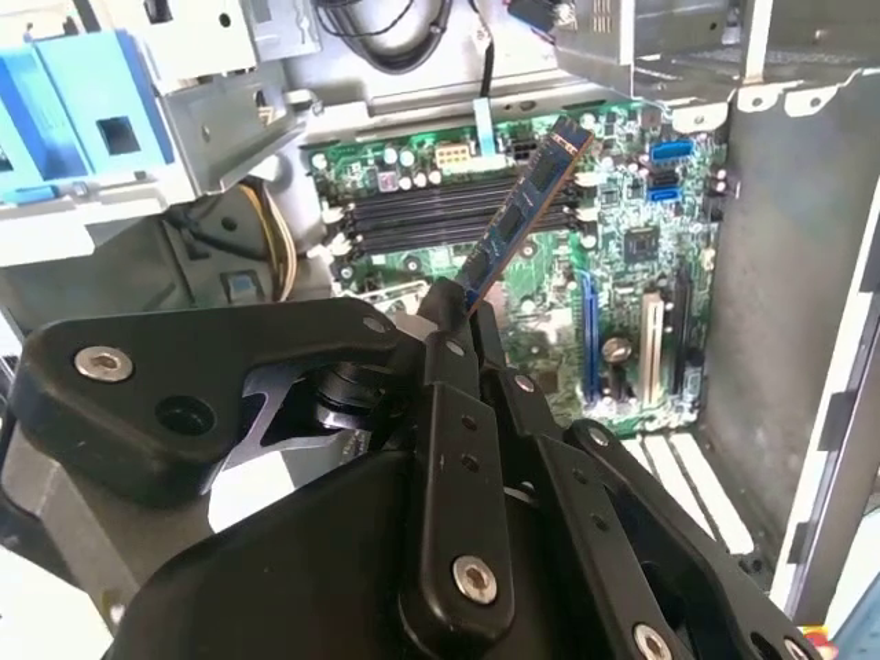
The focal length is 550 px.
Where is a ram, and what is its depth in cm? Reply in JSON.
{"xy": [530, 205], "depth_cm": 14.4}
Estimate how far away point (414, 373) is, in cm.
11.5
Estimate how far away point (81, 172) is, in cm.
17.6
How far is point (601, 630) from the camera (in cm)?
6.3
